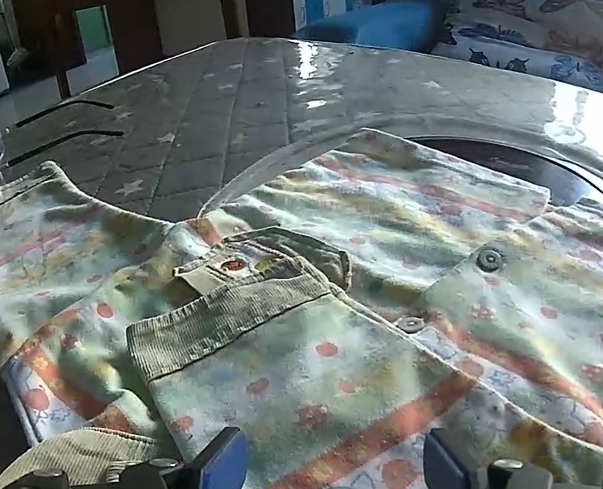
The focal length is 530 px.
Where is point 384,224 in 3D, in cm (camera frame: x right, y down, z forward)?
(5.0, -1.2, 32.0)

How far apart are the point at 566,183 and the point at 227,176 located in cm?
25.3

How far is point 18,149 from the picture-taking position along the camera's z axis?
0.544 metres

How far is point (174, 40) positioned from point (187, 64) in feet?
8.630

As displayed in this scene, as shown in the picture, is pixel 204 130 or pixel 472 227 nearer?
pixel 472 227

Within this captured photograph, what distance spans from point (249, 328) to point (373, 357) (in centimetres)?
5.8

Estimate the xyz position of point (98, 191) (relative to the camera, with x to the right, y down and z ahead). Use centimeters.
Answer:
(-16.5, -4.6, 40.9)

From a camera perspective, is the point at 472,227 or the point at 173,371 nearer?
the point at 173,371

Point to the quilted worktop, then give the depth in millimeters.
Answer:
[207, 118], 522 millimeters

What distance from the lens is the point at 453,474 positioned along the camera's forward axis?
94 mm

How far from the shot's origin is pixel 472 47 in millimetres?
1642

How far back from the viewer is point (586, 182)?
356mm

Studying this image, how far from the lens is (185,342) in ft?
0.764

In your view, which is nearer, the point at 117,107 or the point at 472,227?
the point at 472,227

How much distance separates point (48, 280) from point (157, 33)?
320.4 cm

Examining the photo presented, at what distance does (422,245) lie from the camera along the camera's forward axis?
0.296m

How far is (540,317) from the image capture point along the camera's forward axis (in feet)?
0.783

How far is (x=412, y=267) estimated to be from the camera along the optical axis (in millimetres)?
284
